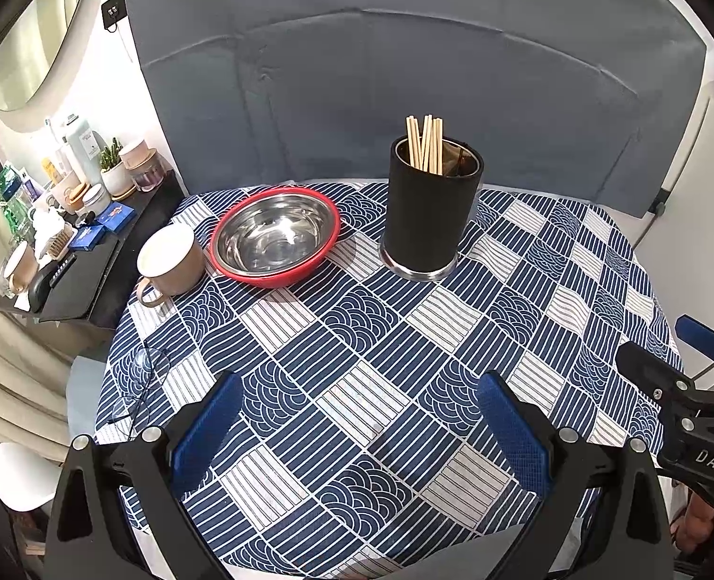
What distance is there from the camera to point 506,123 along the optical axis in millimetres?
397

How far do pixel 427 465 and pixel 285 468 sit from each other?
0.145 metres

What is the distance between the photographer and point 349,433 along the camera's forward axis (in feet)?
0.906

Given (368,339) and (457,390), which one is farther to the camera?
(368,339)

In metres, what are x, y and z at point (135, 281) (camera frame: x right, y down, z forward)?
(-0.377, -0.015, 0.391)

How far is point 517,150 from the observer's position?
0.439 metres

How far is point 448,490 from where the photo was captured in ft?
0.770

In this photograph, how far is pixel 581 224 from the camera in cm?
46.9

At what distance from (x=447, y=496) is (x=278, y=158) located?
0.562 metres

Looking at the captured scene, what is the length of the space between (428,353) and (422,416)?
0.246 feet

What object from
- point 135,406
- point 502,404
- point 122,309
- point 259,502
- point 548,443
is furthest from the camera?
point 122,309

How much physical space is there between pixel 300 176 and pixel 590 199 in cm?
65.8

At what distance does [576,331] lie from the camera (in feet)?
1.076

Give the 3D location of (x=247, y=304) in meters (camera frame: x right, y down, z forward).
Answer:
(-0.146, 0.019, 0.370)

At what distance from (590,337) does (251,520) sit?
1.637 feet

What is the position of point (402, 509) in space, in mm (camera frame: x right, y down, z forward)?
(45, 218, 226)

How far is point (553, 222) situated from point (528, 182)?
0.325 ft

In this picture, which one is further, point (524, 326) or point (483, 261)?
point (483, 261)

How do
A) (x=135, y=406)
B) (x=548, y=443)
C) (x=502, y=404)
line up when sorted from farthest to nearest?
(x=135, y=406) → (x=502, y=404) → (x=548, y=443)

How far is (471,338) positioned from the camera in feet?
1.105

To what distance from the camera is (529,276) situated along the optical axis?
392mm

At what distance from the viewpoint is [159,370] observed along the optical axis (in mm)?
309
